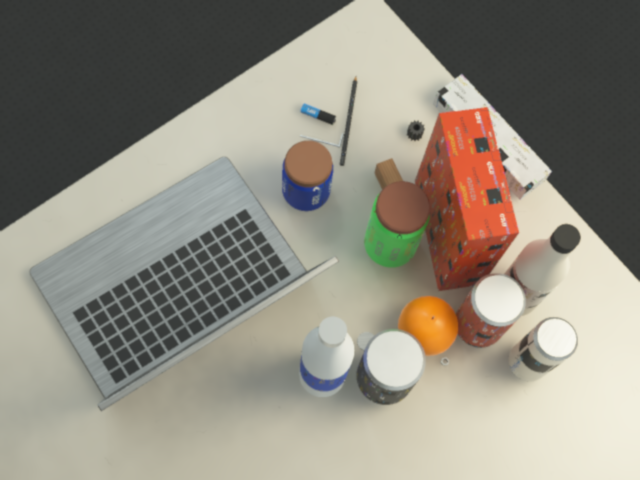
Which one is more in the foreground, the can at pixel 390,366 or the pencil at pixel 348,122?
a. the can b. the pencil
a.
need distance the point at 414,340 to the box at pixel 510,146
a. 0.76 m b. 0.22 m c. 0.50 m d. 0.34 m
d.
distance from camera to the box at pixel 510,146?
a. 2.24 m b. 1.29 m c. 0.75 m d. 3.87 m
b.
Estimate the distance between the camera and the point at 195,191.
a. 2.70 m b. 5.71 m c. 1.28 m d. 12.08 m
c.
What's the distance between the can at pixel 390,366 and the point at 195,191?
a. 0.22 m b. 0.37 m
b.
In terms of depth, which comes first from the camera: the point at 639,152 or the point at 414,340?
a. the point at 414,340 b. the point at 639,152
a.
Find the distance between the pencil at pixel 348,122 and the point at 639,152.
a. 2.56 m b. 1.30 m
b.
What's the z-distance of the point at 220,254 from the camera?
a. 1.25 m b. 2.12 m
a.
